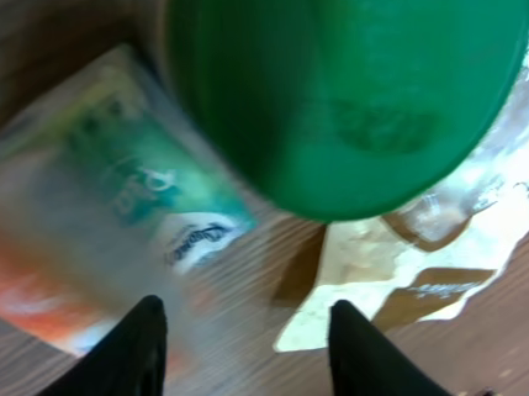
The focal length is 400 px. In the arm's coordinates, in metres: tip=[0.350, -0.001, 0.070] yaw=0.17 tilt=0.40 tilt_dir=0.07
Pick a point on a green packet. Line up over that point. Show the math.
Green packet: pixel (169, 194)
Going straight down, the gripper lands at: (204, 218)
Gap right in the image ≈ -0.010 m
Gap up in the image ≈ 0.011 m
Image right, in the arm's axes = (cos(yaw), sin(yaw)) = (cos(0.17), sin(0.17)) = (0.986, 0.169)
Image up, in the arm's axes = (-sin(yaw), cos(yaw)) = (-0.169, 0.986)
Move = gap right · image right + gap up · image up = -0.010 · (0.986, 0.169) + 0.011 · (-0.169, 0.986) = (-0.012, 0.009) m
Goal = tip + move = (0.350, -0.001) + (-0.012, 0.009) = (0.338, 0.008) m
Distance to move = √((-0.012)² + 0.009²) = 0.015 m
Lined up already (within 0.02 m)? 0.015 < 0.02, so yes
